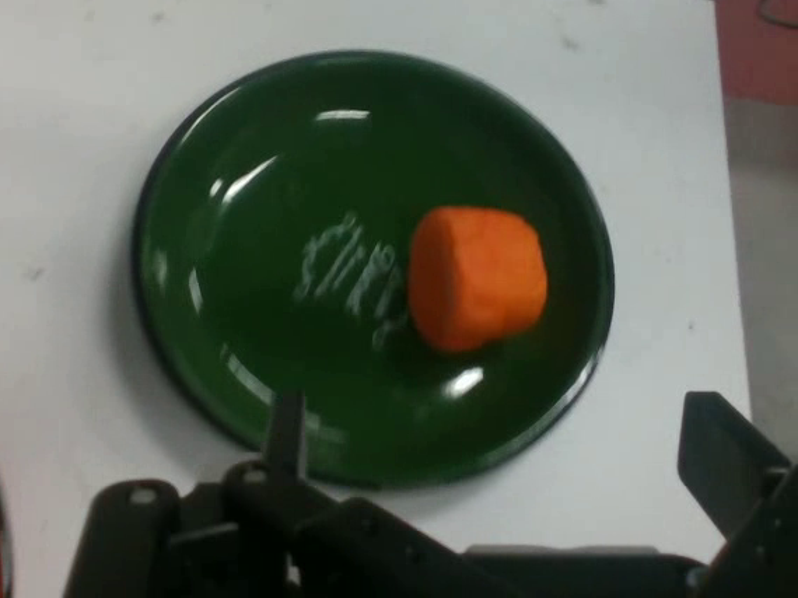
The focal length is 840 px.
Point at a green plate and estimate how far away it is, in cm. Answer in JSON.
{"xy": [252, 165], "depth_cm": 42.4}
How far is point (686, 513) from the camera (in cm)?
38.2
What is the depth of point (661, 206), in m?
0.46
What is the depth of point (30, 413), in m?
0.37
